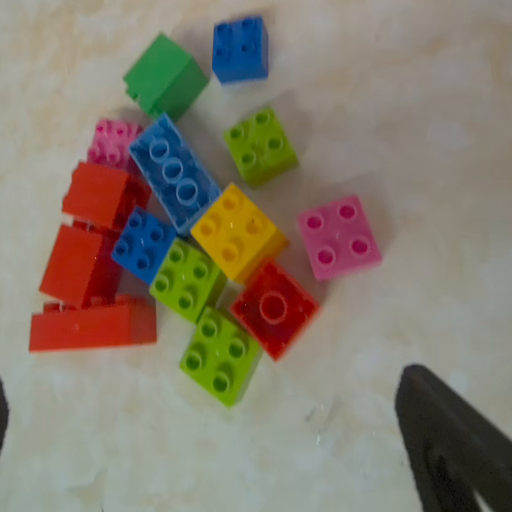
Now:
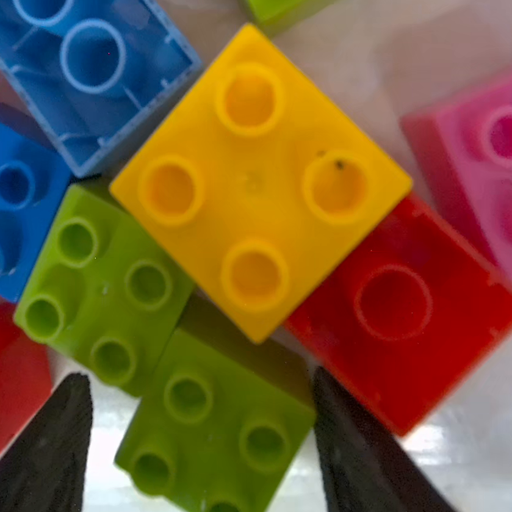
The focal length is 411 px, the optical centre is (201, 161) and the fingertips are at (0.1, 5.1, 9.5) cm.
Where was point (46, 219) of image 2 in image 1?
[165, 249]
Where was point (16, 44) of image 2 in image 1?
[162, 188]
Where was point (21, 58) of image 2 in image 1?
[163, 193]
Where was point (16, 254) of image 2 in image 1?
[153, 262]
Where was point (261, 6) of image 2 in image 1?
[242, 176]
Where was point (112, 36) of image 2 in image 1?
[194, 185]
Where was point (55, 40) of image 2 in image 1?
[174, 187]
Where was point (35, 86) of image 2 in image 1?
[166, 202]
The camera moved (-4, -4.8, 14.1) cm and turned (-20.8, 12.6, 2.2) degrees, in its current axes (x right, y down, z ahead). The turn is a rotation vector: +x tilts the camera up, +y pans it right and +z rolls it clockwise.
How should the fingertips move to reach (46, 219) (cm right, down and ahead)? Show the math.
Same point in image 1: (165, 249)
Lens distortion: small, but non-square pixels can throw off triangulation
Depth: about 8.8 cm
Right of the camera = (x - centre x) * depth / focal length = (46 - 201) * 8.8 / 411 = -3.3 cm
Down from the camera = (y - centre y) * depth / focal length = (219 - 161) * 8.8 / 411 = 1.2 cm
Offset = (right, down, depth) - fingertips = (-3.3, 1.2, 8.8) - (0.1, 5.1, 9.5) = (-3.4, -3.9, -0.7) cm
Is that point where the fingertips would close? no
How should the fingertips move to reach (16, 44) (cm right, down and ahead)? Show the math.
Same point in image 1: (162, 188)
Lens distortion: small
Without the rotation = (162, 188) rotated by (20.8, -12.6, -2.2) degrees = (60, 36)
Shift in x = 60 - 16 = 44 px
Pixels from centre = 60 - 201 = -141 px
Depth = (focal length * move right - pixels from centre * move ahead) / shift = (411 * (-4) - (-141) * 14.1) / 44 = (-1644 - (-1988.1)) / 44 = 344.1 / 44 = 7.8 cm
Right of the camera: about -3.5 cm
Down from the camera: about -2.1 cm
Offset = (right, down, depth) - fingertips = (-3.5, -2.1, 7.8) - (0.1, 5.1, 9.5) = (-3.6, -7.2, -1.7) cm
Is that point where the fingertips would close? no
